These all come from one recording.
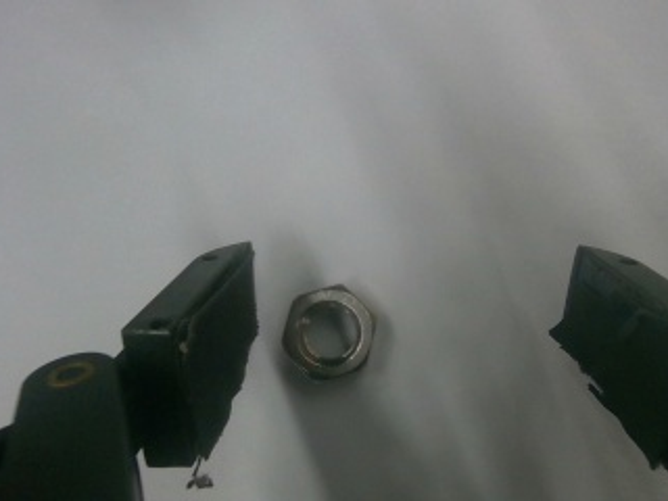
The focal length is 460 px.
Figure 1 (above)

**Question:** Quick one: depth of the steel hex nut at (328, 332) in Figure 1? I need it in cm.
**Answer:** 11.8 cm

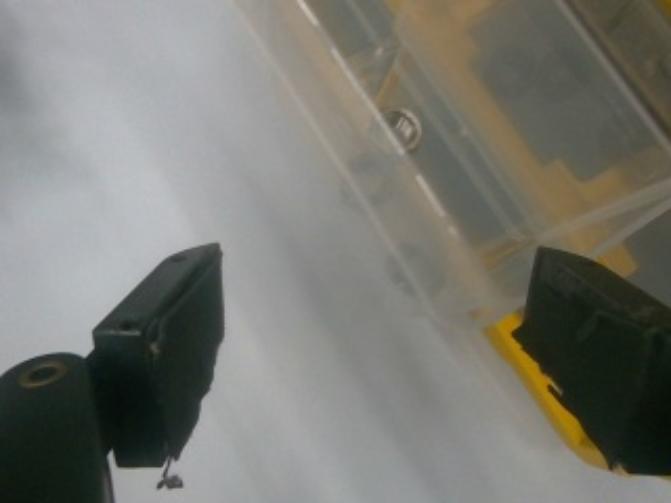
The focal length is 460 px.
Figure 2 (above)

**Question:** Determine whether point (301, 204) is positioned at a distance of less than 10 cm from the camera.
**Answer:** no

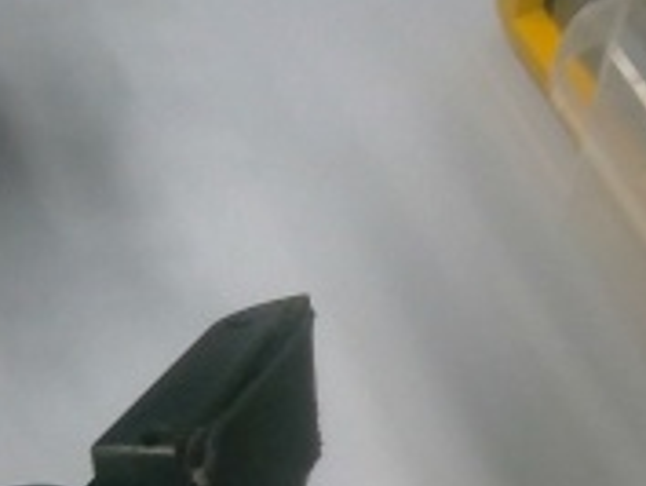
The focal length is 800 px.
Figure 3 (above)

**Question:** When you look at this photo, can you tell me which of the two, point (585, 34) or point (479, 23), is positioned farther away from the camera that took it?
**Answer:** point (479, 23)

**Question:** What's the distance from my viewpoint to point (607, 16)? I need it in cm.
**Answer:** 12.4 cm

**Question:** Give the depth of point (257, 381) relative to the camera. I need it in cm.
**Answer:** 8.2 cm

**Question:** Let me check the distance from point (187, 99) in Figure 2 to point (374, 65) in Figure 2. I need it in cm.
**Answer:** 13.3 cm

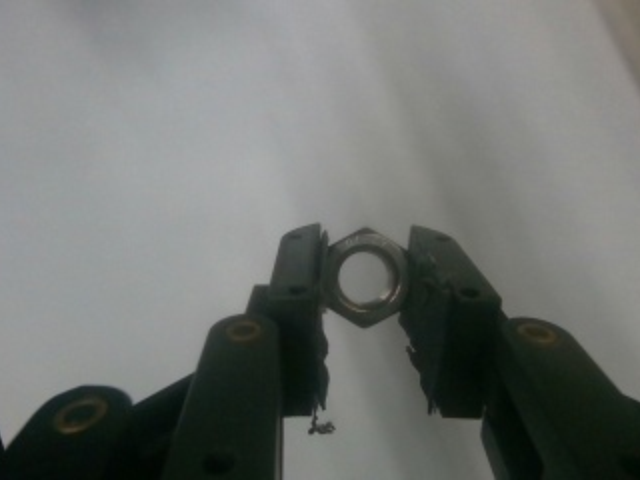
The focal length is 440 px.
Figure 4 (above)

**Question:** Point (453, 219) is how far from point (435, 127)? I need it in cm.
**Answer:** 4.1 cm

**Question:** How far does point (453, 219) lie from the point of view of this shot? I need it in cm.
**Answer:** 18.6 cm

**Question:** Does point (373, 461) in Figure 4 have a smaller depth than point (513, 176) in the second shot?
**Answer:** yes

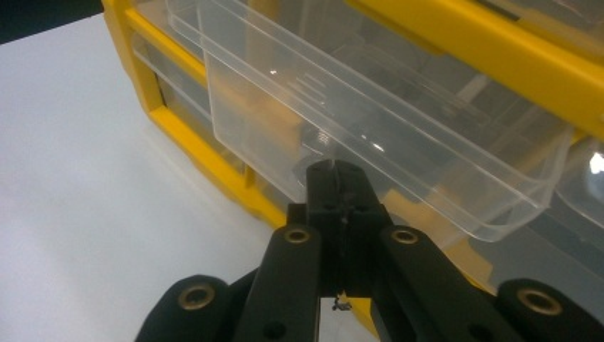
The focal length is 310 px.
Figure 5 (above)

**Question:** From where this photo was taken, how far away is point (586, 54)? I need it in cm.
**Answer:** 7.3 cm

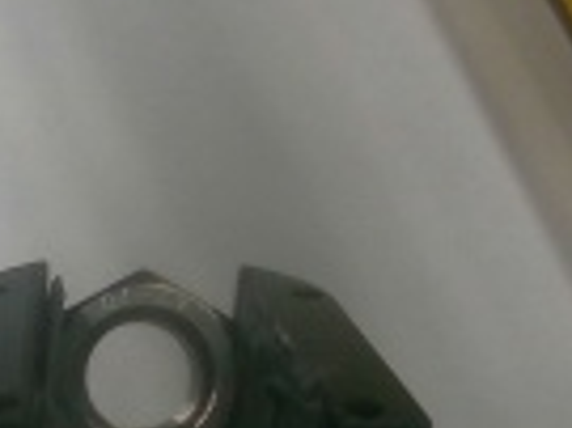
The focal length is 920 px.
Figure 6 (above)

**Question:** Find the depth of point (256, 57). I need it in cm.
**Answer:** 24.7 cm

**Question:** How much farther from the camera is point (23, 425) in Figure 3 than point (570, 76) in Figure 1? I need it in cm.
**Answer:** 19.1 cm

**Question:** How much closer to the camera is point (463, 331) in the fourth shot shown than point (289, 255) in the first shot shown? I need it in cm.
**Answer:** 4.8 cm

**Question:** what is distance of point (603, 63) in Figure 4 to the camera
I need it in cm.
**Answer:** 19.6 cm

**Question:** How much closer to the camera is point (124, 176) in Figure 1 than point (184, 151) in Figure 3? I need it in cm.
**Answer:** 22.9 cm

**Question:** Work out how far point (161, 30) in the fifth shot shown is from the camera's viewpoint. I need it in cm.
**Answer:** 20.4 cm

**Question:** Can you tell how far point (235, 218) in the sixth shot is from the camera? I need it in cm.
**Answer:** 23.6 cm

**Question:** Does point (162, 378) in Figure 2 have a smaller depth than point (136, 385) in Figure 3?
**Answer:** yes

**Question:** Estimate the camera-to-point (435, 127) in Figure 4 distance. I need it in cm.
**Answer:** 19.1 cm

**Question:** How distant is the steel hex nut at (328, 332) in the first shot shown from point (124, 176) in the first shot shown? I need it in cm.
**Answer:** 7.2 cm

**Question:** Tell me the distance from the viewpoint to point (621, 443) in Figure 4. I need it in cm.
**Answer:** 5.0 cm

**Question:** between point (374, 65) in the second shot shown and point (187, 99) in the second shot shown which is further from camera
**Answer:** point (187, 99) in the second shot shown

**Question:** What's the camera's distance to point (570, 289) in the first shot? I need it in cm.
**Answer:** 9.0 cm

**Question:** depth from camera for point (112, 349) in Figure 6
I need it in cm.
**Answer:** 9.1 cm

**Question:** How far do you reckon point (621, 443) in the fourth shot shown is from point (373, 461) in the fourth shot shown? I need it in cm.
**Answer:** 14.0 cm

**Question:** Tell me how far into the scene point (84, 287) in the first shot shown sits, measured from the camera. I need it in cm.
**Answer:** 12.7 cm

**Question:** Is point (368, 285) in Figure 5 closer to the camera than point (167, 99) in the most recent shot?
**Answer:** yes

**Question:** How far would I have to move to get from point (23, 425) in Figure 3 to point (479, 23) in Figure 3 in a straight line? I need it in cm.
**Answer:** 25.6 cm

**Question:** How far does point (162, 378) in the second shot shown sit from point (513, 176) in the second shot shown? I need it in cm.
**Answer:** 18.5 cm

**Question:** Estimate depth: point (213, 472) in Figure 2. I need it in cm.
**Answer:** 26.6 cm

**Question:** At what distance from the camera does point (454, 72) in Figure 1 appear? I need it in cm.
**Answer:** 12.8 cm

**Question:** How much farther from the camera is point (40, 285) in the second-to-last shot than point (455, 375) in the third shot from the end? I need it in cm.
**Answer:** 14.0 cm

